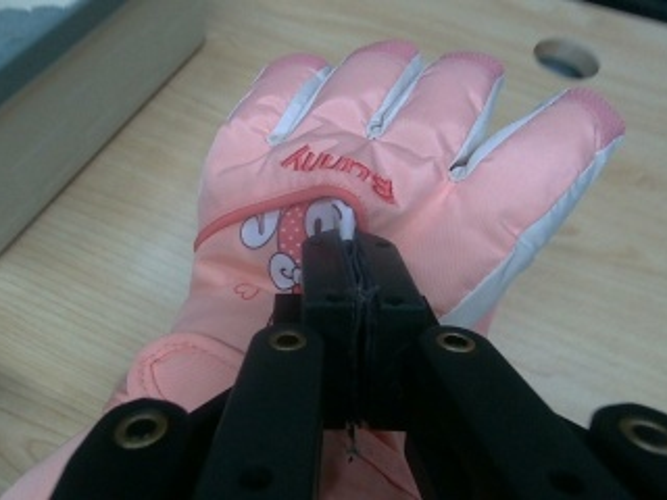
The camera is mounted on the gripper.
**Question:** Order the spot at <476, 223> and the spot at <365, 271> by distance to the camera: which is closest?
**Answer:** Pretty sure it's the spot at <365, 271>.

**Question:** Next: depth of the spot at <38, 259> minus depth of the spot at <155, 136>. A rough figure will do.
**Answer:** Close to -5 centimeters.

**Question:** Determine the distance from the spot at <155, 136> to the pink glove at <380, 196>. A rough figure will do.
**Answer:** Just about 21 centimeters.

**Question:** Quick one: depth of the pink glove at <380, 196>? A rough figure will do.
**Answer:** The pink glove at <380, 196> sits about 12 centimeters away.

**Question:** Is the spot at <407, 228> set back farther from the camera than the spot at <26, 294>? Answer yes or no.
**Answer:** no

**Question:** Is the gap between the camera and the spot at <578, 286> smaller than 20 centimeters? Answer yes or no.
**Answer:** no

